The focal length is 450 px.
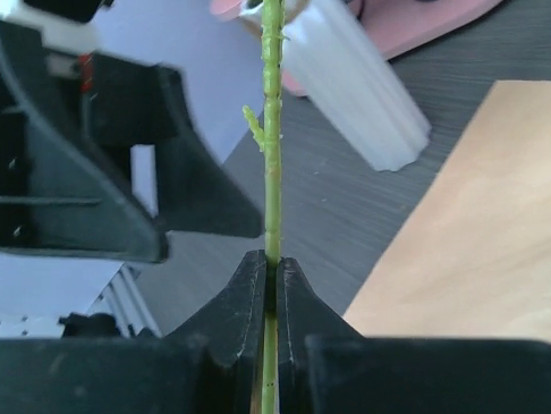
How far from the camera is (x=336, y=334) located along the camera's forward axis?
0.081 meters

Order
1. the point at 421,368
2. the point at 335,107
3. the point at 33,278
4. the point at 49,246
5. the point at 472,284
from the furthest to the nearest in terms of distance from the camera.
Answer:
the point at 33,278, the point at 335,107, the point at 472,284, the point at 49,246, the point at 421,368

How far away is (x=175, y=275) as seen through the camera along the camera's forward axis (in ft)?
2.323

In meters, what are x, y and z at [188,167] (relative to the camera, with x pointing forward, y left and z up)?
(0.252, 0.049, 0.022)

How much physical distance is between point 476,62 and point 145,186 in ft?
1.761

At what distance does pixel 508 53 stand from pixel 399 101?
0.146 metres

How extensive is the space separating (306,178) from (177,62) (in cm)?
33.6

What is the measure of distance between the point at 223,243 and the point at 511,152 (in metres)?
0.403

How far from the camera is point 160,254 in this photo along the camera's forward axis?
0.174m

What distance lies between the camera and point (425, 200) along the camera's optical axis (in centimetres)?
45.6

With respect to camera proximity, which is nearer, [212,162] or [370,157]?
[212,162]

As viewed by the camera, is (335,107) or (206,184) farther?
(335,107)

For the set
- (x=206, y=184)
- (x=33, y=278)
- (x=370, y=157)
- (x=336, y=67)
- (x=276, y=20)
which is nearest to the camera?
(x=276, y=20)

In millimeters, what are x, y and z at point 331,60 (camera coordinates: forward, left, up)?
(405, -51, 133)

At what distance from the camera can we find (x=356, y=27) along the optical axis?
1.350 feet

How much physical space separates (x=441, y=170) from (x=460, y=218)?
0.067 m

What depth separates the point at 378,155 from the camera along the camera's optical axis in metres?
0.491

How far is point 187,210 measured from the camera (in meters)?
0.257

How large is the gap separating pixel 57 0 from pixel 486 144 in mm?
390

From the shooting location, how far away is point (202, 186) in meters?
0.249

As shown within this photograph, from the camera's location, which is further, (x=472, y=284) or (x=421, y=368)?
(x=472, y=284)

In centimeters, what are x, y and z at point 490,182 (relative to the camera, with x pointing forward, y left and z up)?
(41.5, -20.3, 2.4)

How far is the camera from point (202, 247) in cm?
69.7
